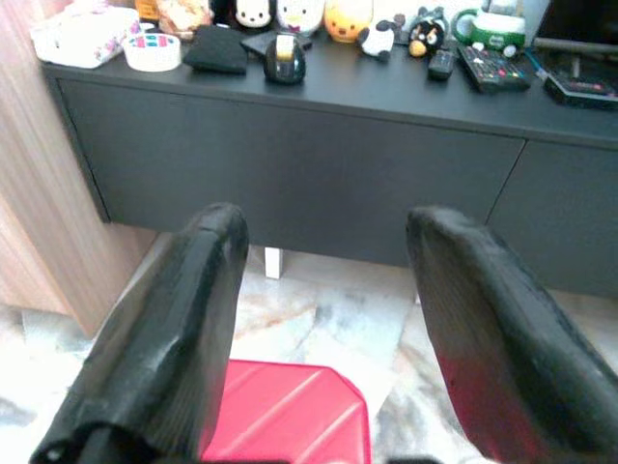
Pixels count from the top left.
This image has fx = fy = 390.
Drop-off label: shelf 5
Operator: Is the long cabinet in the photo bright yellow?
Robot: No, it's dark.
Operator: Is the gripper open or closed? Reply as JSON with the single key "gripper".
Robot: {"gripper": "open"}
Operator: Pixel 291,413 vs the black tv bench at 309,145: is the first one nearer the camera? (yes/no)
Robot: Yes.
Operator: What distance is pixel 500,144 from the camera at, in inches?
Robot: 23.4 inches.
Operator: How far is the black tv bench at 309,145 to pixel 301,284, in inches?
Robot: 19.2 inches.
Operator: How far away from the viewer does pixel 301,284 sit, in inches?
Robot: 40.7 inches.
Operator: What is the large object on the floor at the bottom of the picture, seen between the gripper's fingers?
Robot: It is a red plastic object with a ridged surface, like a box or lid.
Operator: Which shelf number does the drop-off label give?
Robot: The drop-off label gives shelf 5.
